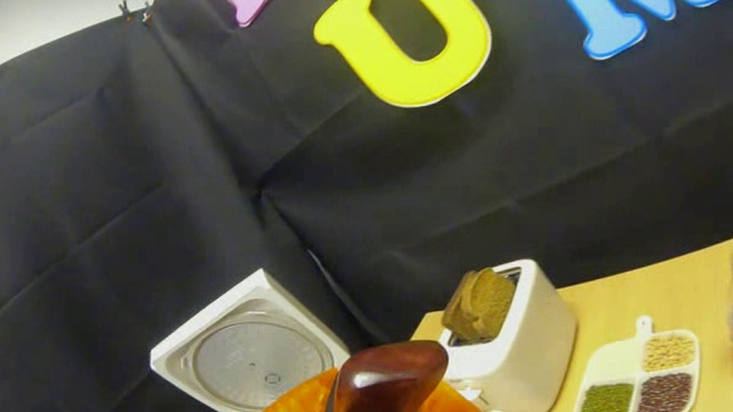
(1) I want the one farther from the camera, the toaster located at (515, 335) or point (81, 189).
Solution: Point (81, 189) lies farther out.
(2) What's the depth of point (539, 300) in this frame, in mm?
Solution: Point (539, 300) sits about 466 millimetres away.
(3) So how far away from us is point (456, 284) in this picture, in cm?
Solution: Point (456, 284) sits about 87.6 centimetres away.
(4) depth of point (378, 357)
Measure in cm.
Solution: Its depth is about 9.8 centimetres.
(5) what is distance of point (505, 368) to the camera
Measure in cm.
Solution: Roughly 38.9 centimetres from the viewpoint.
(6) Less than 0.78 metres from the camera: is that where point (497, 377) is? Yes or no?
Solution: yes
